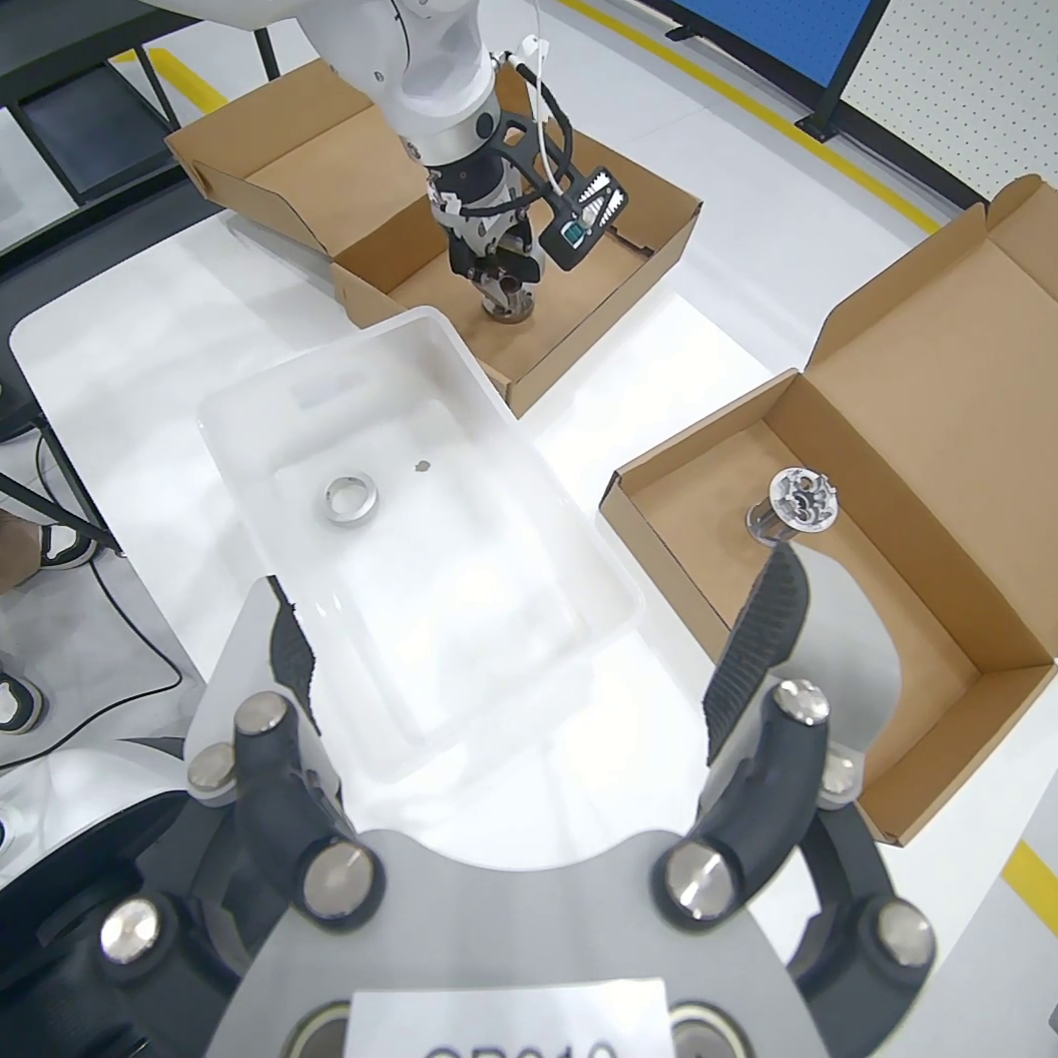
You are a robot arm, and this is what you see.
> Planning a pinch grasp: is the slotted disc seen at [802, 497] narrower than the 9cm finger gap? (Y/N)
Y
> Where along the depth axis is the slotted disc seen at [802, 497], counting from the camera? No need to be exact. Tell me briefly.
Estimated at 39cm.
> Next, the distance between the slotted disc seen at [802, 497] and the table seen at [146, 341]. No need to be exact. Tell me briefly.
Best guess: 64cm.
